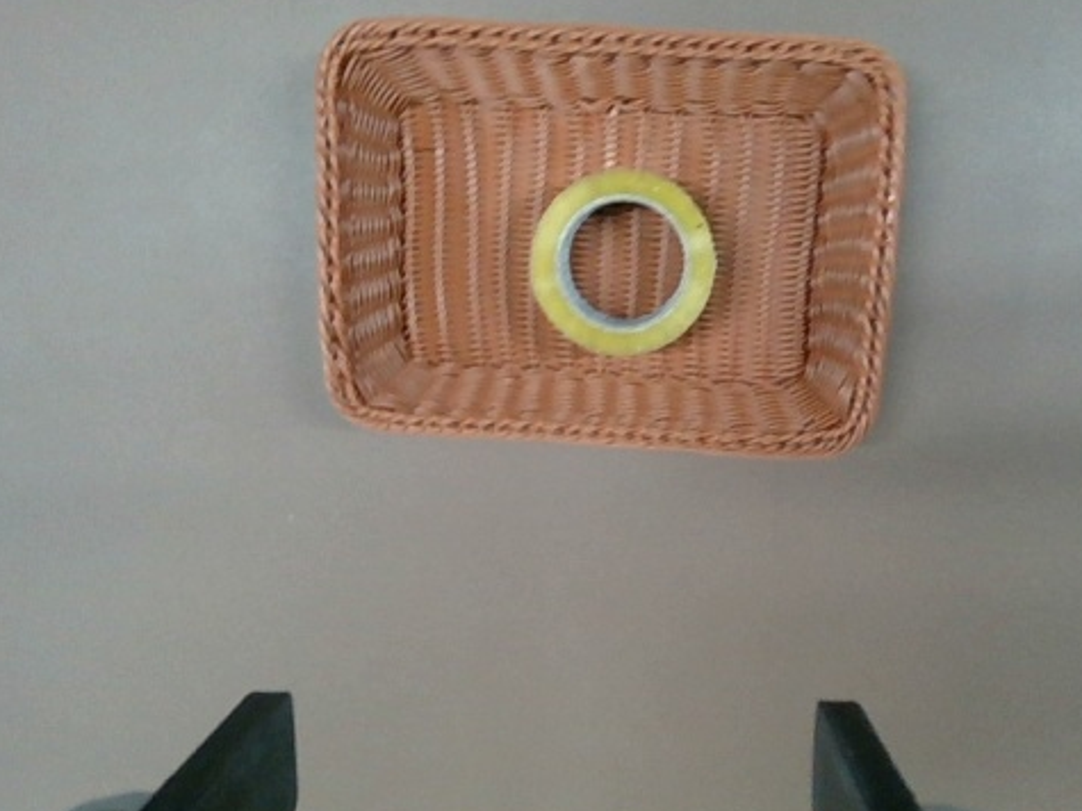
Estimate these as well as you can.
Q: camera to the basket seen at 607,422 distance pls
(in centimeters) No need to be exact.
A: 56
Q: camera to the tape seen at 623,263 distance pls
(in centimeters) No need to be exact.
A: 59
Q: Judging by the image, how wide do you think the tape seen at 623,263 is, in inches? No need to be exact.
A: 4
